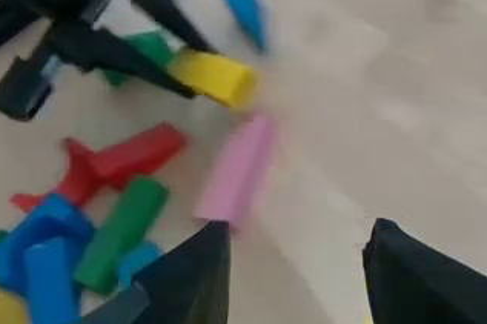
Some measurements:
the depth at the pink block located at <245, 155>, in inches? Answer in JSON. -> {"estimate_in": 11.8}
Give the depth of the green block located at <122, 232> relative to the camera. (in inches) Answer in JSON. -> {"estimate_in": 11.7}
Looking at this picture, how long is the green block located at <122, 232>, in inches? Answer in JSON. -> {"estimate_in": 2.9}
